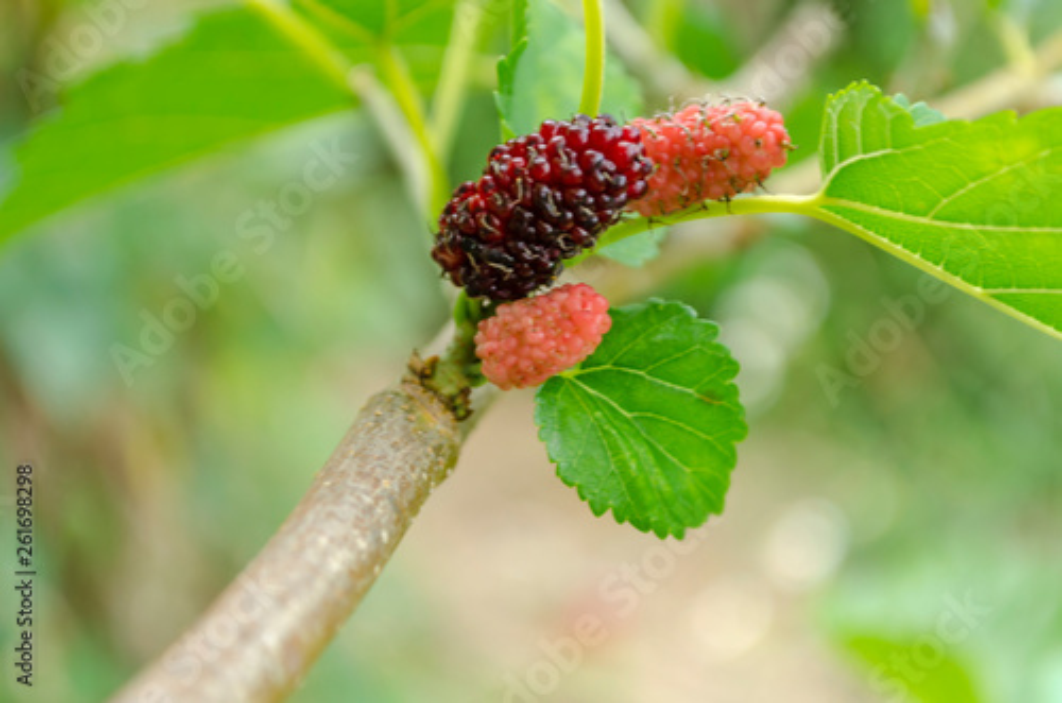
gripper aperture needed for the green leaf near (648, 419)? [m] About 0.022 m.
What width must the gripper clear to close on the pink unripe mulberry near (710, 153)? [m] About 0.010 m.
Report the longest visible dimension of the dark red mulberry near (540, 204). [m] About 0.023 m.
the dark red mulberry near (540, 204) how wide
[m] About 0.013 m.
